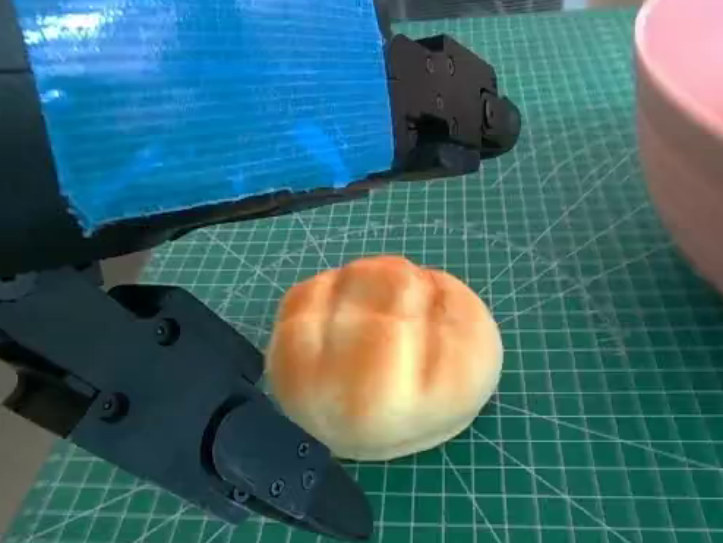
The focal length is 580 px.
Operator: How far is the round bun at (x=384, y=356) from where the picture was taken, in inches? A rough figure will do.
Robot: I'd estimate 7 inches.
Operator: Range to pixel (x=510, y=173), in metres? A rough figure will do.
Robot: Its depth is about 0.30 metres.
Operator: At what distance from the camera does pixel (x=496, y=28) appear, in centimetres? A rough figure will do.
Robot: About 44 centimetres.
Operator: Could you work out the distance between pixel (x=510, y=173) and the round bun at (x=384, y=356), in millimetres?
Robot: Best guess: 169 millimetres.
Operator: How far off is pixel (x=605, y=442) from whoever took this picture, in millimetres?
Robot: Roughly 185 millimetres from the viewpoint.
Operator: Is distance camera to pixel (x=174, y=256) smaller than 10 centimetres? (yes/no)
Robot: no
